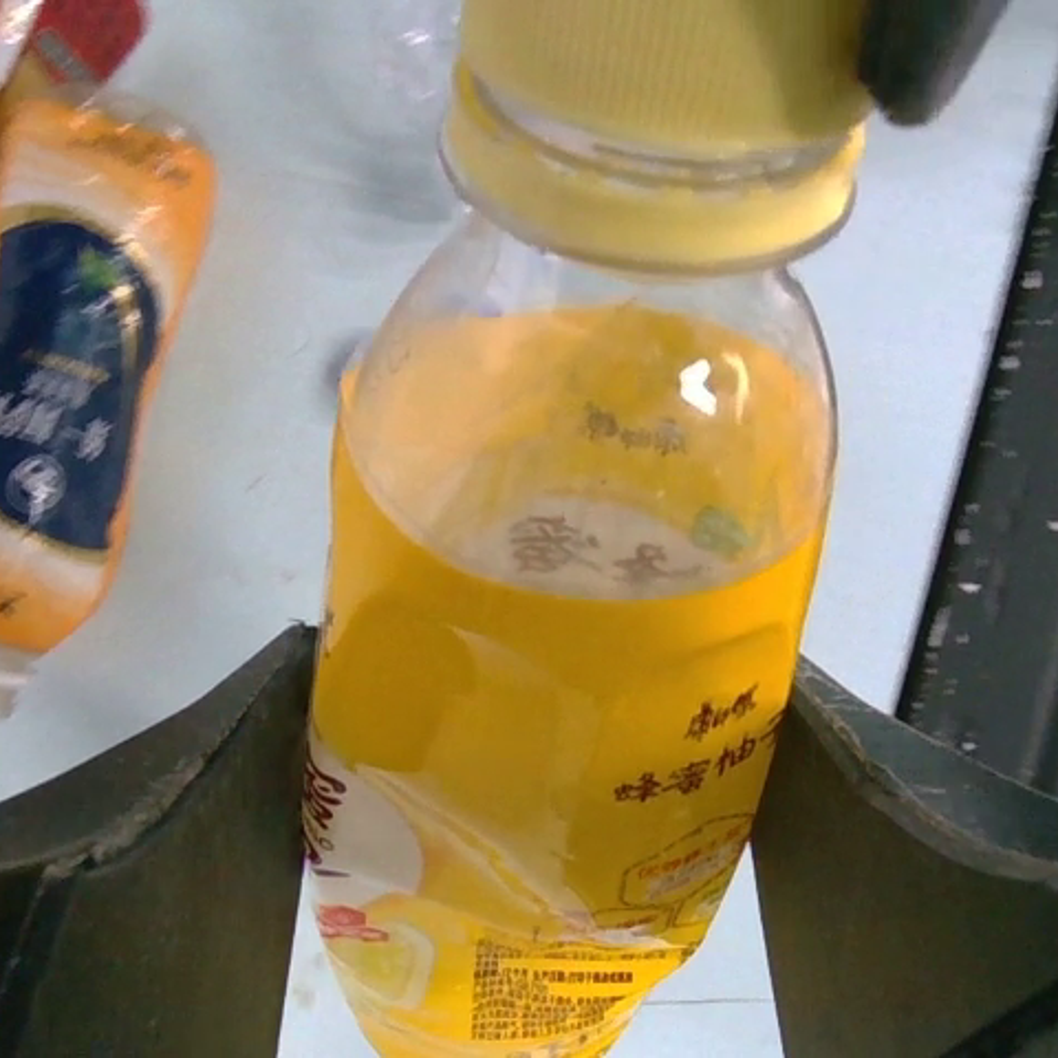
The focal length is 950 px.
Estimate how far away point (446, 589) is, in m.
0.096
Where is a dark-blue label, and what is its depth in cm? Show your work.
Pixel: (45, 419)
Edge pixels: (21, 524), (96, 232)
Span in pixels = √((96 − 21)² + (524 − 232)²) = 301 px
Physical span ≈ 9.9 cm
Distance = focal length × physical span ÷ span in pixels = 950 × 9.9 ÷ 301 = 31.2 cm
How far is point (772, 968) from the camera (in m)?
0.121
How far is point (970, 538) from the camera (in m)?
0.334
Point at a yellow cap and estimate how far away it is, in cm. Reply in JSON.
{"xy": [688, 82], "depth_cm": 7.2}
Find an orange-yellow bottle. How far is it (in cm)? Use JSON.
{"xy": [98, 214], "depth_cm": 31.0}
